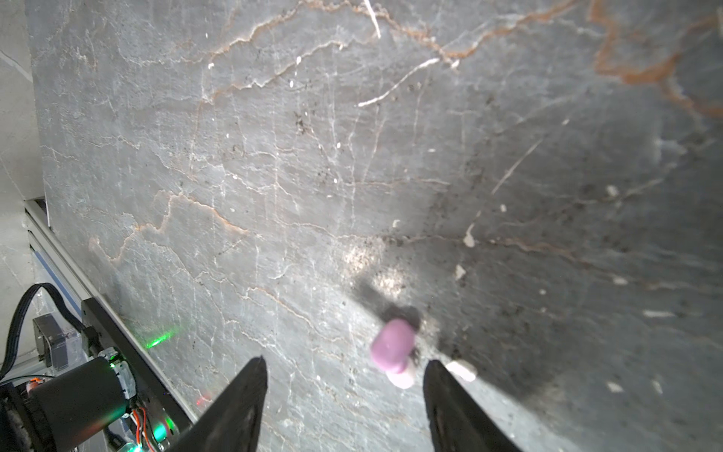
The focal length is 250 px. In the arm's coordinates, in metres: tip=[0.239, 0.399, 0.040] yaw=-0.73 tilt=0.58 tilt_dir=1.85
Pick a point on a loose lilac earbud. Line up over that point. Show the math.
Loose lilac earbud: at (393, 347)
Going straight down, the gripper lands at: (375, 337)
Offset right in the image ≈ 0.010 m
Offset up in the image ≈ -0.001 m
Image right, in the arm's axes = (cos(yaw), sin(yaw)) = (cos(-0.73), sin(-0.73)) = (0.745, -0.667)
Image up, in the arm's axes = (-sin(yaw), cos(yaw)) = (0.667, 0.745)
Move = offset right * image right + offset up * image up = 0.010 * (0.745, -0.667) + (-0.001) * (0.667, 0.745) = (0.007, -0.007) m
New position = tip + move = (0.239, 0.399) + (0.007, -0.007) = (0.246, 0.392) m
Distance to move = sqrt(0.007^2 + (-0.007)^2) = 0.010 m
Lined up to begin with (within 0.02 m)? 0.010 < 0.02, so yes
